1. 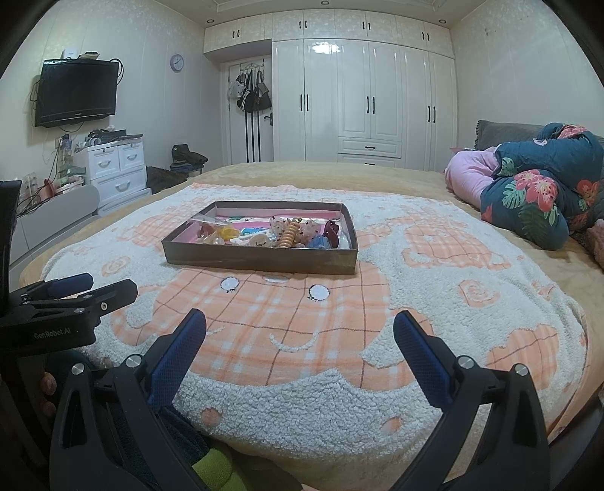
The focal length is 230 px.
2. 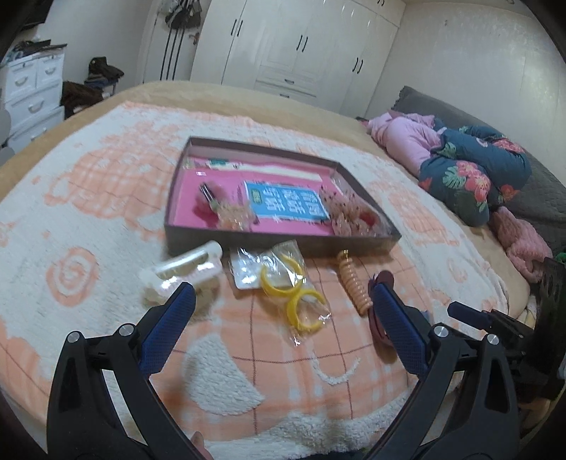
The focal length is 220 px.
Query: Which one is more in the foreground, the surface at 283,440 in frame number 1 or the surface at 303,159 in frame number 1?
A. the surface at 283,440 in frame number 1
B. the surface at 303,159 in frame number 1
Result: A. the surface at 283,440 in frame number 1
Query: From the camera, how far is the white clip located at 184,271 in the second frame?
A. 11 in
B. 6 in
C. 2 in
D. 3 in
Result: B. 6 in
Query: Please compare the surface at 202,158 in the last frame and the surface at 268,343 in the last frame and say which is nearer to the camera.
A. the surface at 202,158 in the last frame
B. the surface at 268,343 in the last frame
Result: B. the surface at 268,343 in the last frame
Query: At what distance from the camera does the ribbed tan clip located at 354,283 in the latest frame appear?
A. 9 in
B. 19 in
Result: A. 9 in
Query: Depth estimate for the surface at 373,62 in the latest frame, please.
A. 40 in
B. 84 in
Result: B. 84 in
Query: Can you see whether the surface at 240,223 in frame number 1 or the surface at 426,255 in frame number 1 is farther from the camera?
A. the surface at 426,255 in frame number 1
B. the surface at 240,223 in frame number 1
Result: B. the surface at 240,223 in frame number 1
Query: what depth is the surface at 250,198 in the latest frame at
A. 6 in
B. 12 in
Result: B. 12 in
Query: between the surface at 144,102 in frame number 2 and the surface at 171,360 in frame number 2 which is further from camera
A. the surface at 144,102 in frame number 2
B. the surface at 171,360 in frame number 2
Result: A. the surface at 144,102 in frame number 2
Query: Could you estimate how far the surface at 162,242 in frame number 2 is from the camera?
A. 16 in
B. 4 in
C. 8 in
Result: C. 8 in
